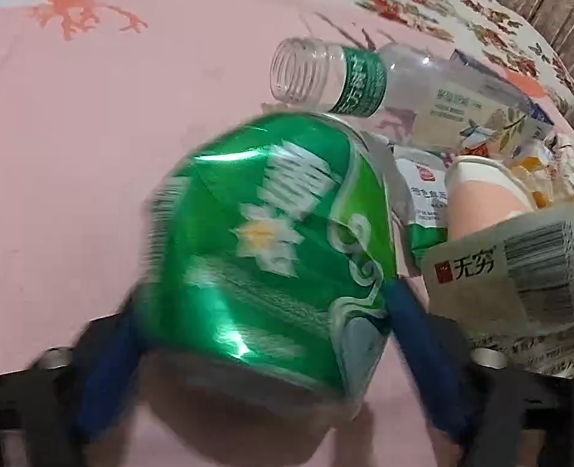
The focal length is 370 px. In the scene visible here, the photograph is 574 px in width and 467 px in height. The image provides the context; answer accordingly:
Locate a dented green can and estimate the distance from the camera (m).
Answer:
(272, 246), 0.089 m

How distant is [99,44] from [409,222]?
22.5cm

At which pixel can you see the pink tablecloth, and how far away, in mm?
(42, 149), 148 mm

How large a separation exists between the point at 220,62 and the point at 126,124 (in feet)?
0.300

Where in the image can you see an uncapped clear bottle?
(345, 82)

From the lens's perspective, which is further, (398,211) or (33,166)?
(398,211)

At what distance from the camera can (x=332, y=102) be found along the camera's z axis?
189 millimetres

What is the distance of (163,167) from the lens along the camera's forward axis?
0.168 metres

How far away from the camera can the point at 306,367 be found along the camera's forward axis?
8.2 centimetres

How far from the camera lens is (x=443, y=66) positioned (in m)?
0.202

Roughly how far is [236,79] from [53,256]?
160 mm

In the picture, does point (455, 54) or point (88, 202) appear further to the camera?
point (455, 54)

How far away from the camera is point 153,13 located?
0.244m

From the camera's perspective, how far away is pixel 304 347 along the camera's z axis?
0.083 meters

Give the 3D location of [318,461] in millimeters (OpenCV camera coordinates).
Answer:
(12, 87, 122)

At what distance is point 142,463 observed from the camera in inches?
4.00

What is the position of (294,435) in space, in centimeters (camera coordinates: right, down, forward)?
(0.3, 7.6, 12.5)

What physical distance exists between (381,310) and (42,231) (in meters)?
0.131

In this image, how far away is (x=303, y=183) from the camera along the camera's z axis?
0.099 meters

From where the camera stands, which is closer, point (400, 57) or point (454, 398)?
point (454, 398)
